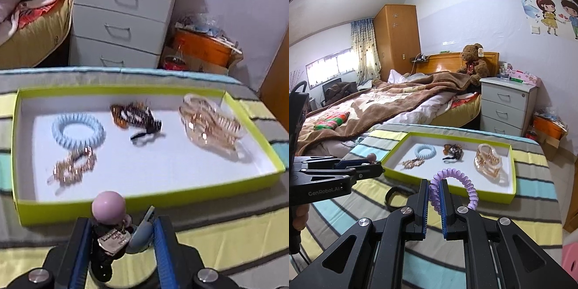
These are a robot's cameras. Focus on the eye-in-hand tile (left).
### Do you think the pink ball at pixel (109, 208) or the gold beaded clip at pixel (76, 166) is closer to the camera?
Out of the pink ball at pixel (109, 208) and the gold beaded clip at pixel (76, 166), closest to the camera is the pink ball.

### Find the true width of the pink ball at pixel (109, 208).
The pink ball at pixel (109, 208) is roughly 14 mm across.

